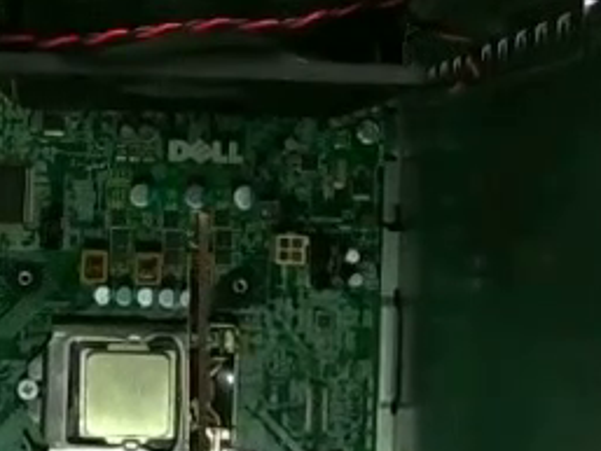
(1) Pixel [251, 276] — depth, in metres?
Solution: roughly 0.330 m
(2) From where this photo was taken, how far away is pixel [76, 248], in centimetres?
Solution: roughly 31.8 cm
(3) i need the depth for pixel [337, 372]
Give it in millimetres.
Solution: roughly 337 mm
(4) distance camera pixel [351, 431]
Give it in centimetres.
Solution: roughly 33.9 cm
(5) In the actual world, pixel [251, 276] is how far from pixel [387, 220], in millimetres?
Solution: roughly 55 mm
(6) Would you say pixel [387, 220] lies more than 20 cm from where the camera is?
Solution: yes
